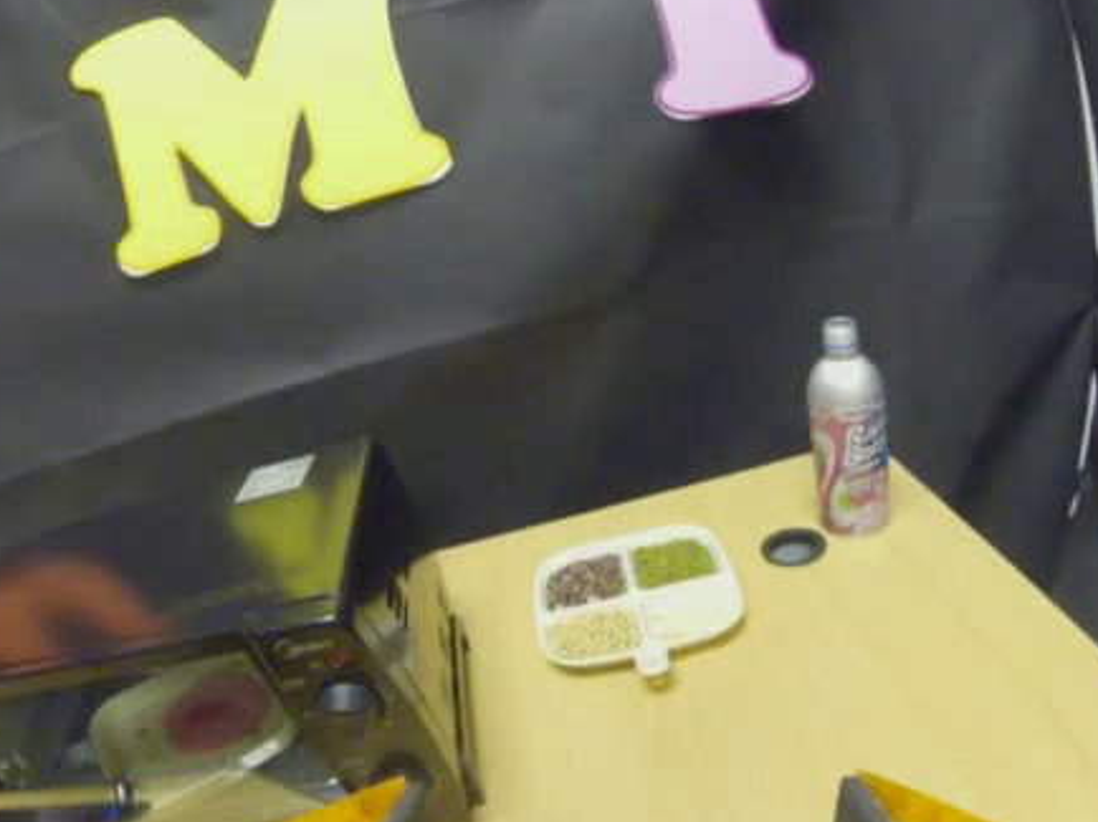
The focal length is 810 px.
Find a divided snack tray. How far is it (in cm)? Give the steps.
Position in the image: (613, 620)
Edges: (538, 624), (739, 584)
Size in pixels = √((739 - 538)² + (624 - 584)²) = 205 px
Real size ≈ 15.8 cm
Distance from the camera = focal length · real size / size in pixels = 810 · 15.8 / 205 = 62.4 cm
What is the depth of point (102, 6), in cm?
54.7
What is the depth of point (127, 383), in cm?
71.3
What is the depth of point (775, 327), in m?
0.828
